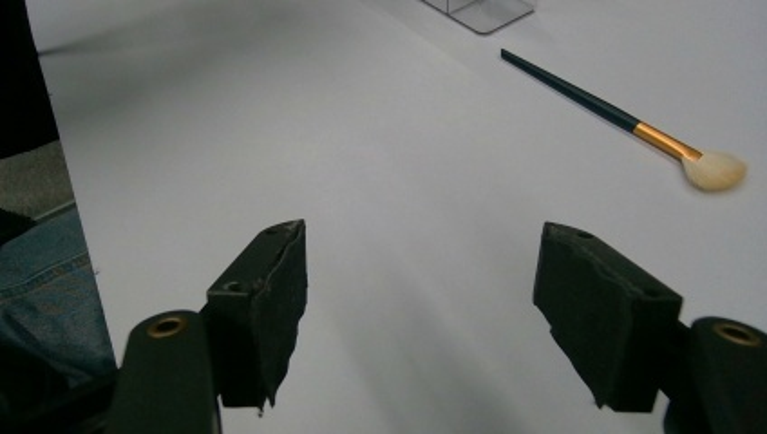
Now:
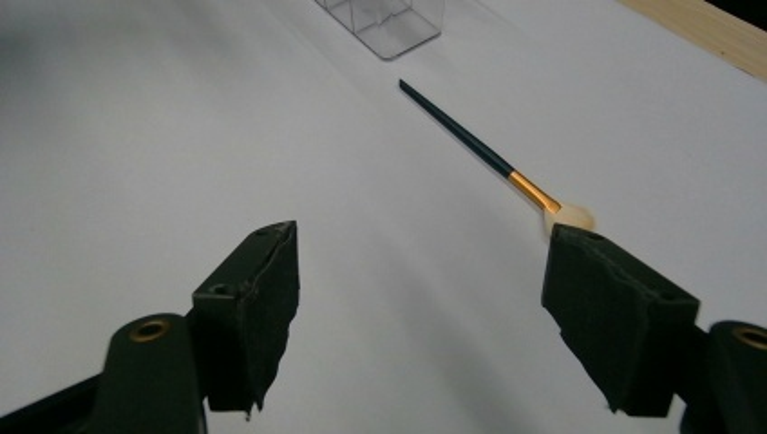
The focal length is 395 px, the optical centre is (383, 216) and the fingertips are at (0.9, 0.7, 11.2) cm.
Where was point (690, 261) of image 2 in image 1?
out of view
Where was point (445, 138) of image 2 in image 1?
[554, 98]
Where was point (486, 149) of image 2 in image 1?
[604, 104]
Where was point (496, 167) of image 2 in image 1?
[617, 121]
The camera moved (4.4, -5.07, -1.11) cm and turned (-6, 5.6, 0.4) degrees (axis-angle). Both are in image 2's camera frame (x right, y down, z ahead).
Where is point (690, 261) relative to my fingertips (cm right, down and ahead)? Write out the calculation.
In image 1: out of view, so can't triangulate
Estimated depth: about 21.5 cm
Right of the camera: about 16.9 cm
Down from the camera: about 2.5 cm
Offset = (right, down, depth) - fingertips = (16.9, 2.5, 21.5) - (0.9, 0.7, 11.2) = (16.0, 1.8, 10.3) cm
Between the fingers? no
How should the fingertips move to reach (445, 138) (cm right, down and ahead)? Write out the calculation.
In image 1: (554, 98)
Lens distortion: small
Without the rotation = (554, 98) rotated by (6, -5.6, -0.4) degrees = (514, 56)
Shift in y = 56 - 138 = -82 px
Pixels from centre = 56 - 216 = -160 px
Depth = (focal length * move down - pixels from centre * move ahead) / shift = (395 * (-5.07) - (-160) * (-1.11)) / (-82) = (-2002.65 - 177.6) / (-82) = -2180.25 / (-82) = 26.6 cm
Right of the camera = (x - centre x) * depth / focal length = (445 - 383) * 26.6 / 395 = 4.2 cm
Down from the camera = (y - centre y) * depth / focal length = (138 - 216) * 26.6 / 395 = -5.3 cm
Offset = (right, down, depth) - fingertips = (4.2, -5.3, 26.6) - (0.9, 0.7, 11.2) = (3.3, -6.0, 15.4) cm
Between the fingers? no
